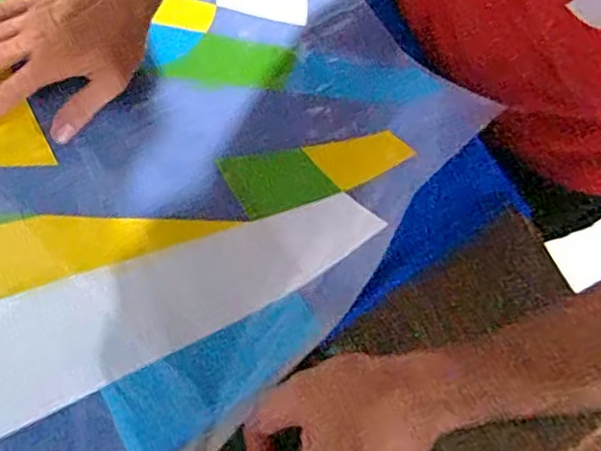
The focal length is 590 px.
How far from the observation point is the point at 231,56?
498 millimetres

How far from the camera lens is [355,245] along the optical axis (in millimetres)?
437

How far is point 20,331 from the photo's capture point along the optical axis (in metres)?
0.407

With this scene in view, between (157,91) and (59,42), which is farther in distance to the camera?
(157,91)

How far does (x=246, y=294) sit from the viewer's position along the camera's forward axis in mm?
435

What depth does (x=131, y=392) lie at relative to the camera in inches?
16.28

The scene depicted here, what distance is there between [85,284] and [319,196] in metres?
0.188

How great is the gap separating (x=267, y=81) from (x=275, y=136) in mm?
52

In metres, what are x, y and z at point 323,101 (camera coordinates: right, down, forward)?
(0.016, -0.107, 0.495)

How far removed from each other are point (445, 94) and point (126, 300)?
11.75 inches

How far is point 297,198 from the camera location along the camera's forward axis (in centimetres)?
46.6

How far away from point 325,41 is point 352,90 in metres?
0.052

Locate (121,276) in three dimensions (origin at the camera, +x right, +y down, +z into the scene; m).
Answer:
(-0.134, 0.036, 0.427)

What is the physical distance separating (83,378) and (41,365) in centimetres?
3.1

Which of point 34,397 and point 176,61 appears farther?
point 176,61

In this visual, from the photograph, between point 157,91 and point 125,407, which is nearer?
point 125,407

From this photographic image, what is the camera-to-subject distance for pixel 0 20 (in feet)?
1.407

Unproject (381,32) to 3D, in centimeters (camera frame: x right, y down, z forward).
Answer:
(6.9, -17.3, 51.5)

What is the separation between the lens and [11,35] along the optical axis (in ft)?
1.383

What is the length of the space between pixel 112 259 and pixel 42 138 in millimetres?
112

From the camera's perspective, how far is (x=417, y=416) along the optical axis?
1.170 feet
